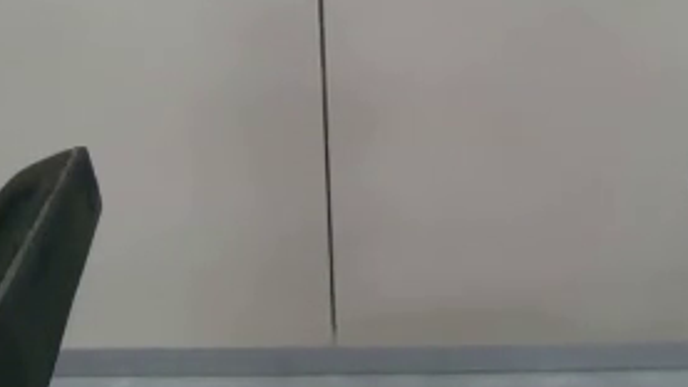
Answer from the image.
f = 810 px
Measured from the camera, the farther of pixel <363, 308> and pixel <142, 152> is pixel <363, 308>.
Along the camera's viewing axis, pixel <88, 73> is 0.604 m out.
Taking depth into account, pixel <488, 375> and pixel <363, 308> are 0.208 m apart.
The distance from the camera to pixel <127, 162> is 0.657 m.
